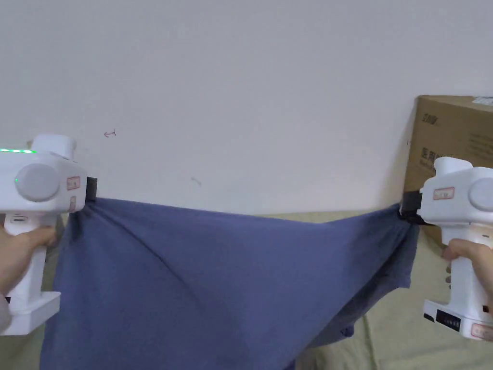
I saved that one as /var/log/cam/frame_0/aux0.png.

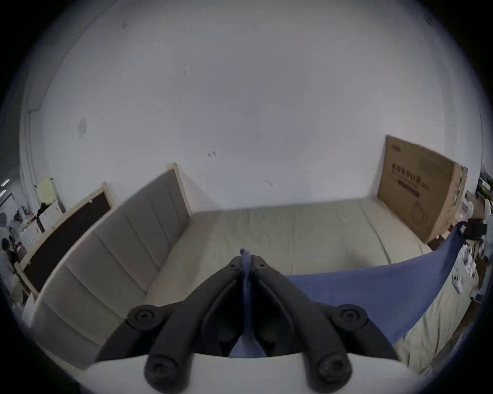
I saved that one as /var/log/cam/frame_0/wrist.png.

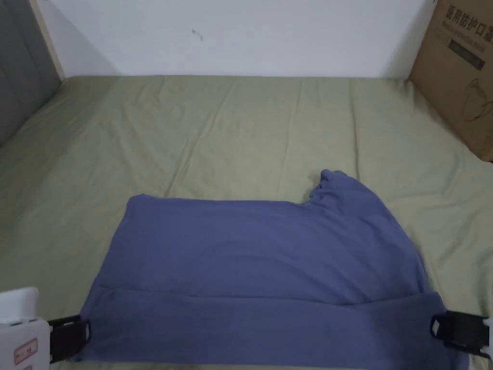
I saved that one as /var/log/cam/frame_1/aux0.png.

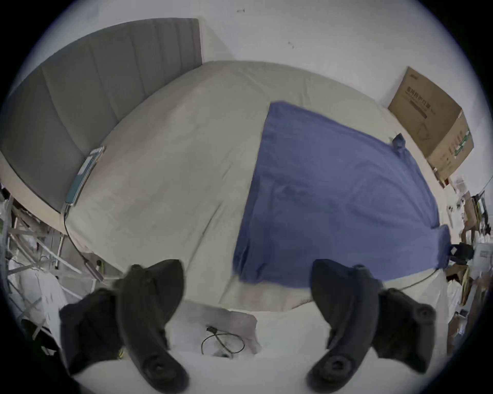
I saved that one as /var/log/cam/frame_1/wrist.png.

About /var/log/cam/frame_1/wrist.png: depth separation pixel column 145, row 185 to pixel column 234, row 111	4 in
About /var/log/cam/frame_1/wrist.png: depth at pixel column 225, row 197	8 in
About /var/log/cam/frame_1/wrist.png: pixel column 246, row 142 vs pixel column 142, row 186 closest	pixel column 142, row 186
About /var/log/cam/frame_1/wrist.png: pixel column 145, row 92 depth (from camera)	14 in
